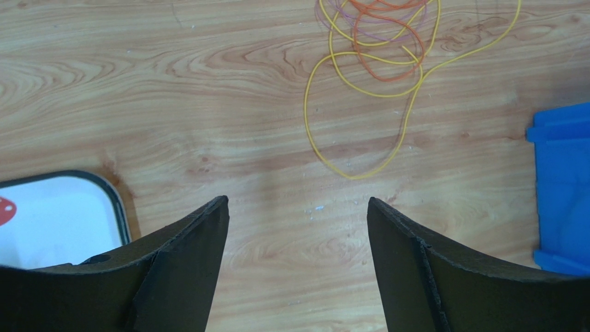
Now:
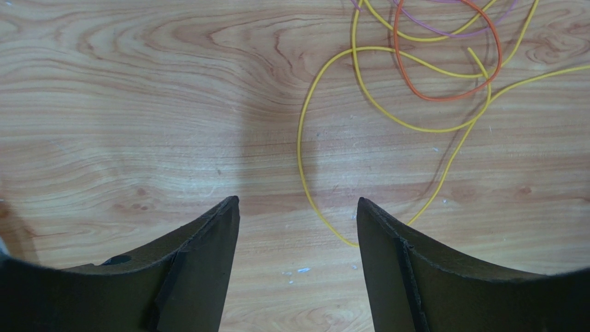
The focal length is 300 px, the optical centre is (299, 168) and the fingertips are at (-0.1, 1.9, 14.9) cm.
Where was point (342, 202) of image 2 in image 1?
[339, 154]
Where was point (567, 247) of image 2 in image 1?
[506, 175]
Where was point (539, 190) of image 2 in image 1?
[474, 134]
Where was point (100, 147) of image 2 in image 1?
[178, 131]
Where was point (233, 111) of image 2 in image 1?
[261, 100]
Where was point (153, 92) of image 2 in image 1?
[211, 93]
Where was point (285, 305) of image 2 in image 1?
[309, 238]
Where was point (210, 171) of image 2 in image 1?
[249, 141]
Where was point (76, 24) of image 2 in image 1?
[165, 58]
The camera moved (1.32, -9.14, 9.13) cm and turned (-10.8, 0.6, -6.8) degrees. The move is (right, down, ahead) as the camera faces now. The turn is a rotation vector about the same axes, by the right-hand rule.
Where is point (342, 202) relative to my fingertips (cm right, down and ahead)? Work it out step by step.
Match in image 1: (339, 154)
Lens distortion: small
Corrected for the turn = (339, 154) rotated by (10.8, -0.6, 6.8) degrees = (342, 101)
Disparity in y = 101 - 202 = -101 px
Pixels from centre = 101 - 168 = -67 px
Depth = (focal length · move down - pixels from centre · move ahead) / disparity = (300 · (-9.14) - (-67) · 9.13) / (-101) = (-2742 - (-611.71)) / (-101) = -2130.29 / (-101) = 21.1 cm
Right of the camera = (x - centre x) · depth / focal length = (342 - 299) · 21.1 / 300 = 3.0 cm
Down from the camera = (y - centre y) · depth / focal length = (202 - 168) · 21.1 / 300 = 2.4 cm
From the fingertips = (right, down, depth) - fingertips = (3.0, 2.4, 21.1) - (-0.1, 1.9, 14.9) = (3.1, 0.5, 6.2) cm
Would the fingertips close on that exact spot? no
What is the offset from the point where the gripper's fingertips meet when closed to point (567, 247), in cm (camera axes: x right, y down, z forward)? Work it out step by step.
Match in image 1: (506, 175)
Lens distortion: small
Corrected for the turn = (506, 175) rotated by (10.8, -0.6, 6.8) degrees = (504, 143)
Disparity in y = 143 - 247 = -104 px
Pixels from centre = 143 - 168 = -25 px
Depth = (focal length · move down - pixels from centre · move ahead) / disparity = (300 · (-9.14) - (-25) · 9.13) / (-104) = (-2742 - (-228.25)) / (-104) = -2513.75 / (-104) = 24.2 cm
Right of the camera ≈ 21.9 cm
Down from the camera ≈ 6.4 cm
From the fingertips = (right, down, depth) - fingertips = (21.9, 6.4, 24.2) - (-0.1, 1.9, 14.9) = (22.0, 4.5, 9.3) cm
Would the fingertips close on that exact spot? no
